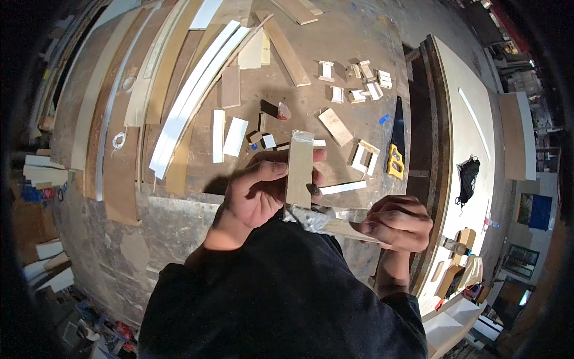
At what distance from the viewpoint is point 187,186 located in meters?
0.611

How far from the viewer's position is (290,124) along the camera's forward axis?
2.192ft

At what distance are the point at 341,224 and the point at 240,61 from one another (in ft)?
2.318

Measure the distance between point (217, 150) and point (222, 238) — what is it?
1.405ft

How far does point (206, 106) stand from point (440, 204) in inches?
53.60

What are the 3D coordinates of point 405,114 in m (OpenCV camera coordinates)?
(0.551, -0.306, 0.727)

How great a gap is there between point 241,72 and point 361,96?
486 mm

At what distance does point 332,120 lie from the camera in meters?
0.669

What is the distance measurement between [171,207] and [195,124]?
2.998ft

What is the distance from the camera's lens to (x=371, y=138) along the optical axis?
0.712m

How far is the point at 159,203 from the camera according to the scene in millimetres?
1158

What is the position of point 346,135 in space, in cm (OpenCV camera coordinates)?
(21.5, -16.5, 68.0)

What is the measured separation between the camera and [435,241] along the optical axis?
0.869m

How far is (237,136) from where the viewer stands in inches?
24.13

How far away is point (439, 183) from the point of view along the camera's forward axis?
921 millimetres

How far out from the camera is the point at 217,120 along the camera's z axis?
1.983 ft

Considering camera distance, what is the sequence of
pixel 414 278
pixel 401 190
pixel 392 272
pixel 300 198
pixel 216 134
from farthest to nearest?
1. pixel 414 278
2. pixel 401 190
3. pixel 216 134
4. pixel 392 272
5. pixel 300 198

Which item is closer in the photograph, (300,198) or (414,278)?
(300,198)

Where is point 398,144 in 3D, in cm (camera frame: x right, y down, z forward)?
(48.4, -15.6, 72.0)

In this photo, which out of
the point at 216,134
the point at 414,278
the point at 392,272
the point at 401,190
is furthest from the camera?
the point at 414,278

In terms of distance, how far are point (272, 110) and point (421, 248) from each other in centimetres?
62.6

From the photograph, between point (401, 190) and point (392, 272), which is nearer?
point (392, 272)
